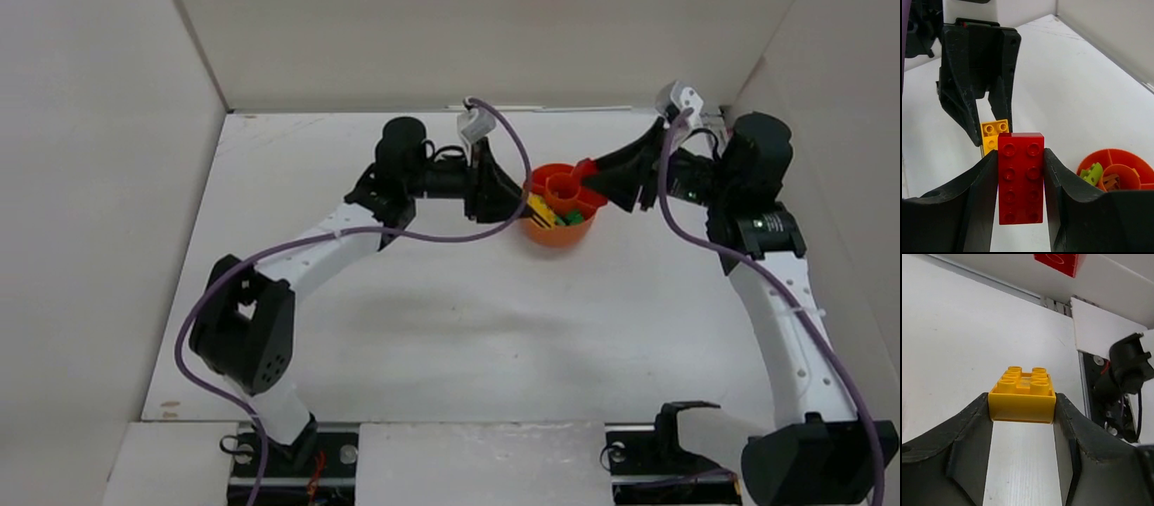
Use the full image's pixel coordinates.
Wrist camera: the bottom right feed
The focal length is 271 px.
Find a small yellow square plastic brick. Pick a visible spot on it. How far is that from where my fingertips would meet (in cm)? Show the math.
Where the fingertips would meet: pixel (1021, 399), depth ≈ 14.9 cm
Small yellow square plastic brick: pixel (1022, 395), depth ≈ 12.6 cm
Ahead = object depth - fingertip depth = 12.6 - 14.9 = -2.3 cm
Right of the fingertips ≈ 0.1 cm
Down from the fingertips ≈ -0.4 cm
Distance = sqrt(ahead^2 + right^2 + down^2) = sqrt((-2.3)^2 + 0.1^2 + (-0.4)^2) = 2.3 cm
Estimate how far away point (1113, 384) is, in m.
0.52
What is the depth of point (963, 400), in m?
0.43
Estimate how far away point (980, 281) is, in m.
0.64
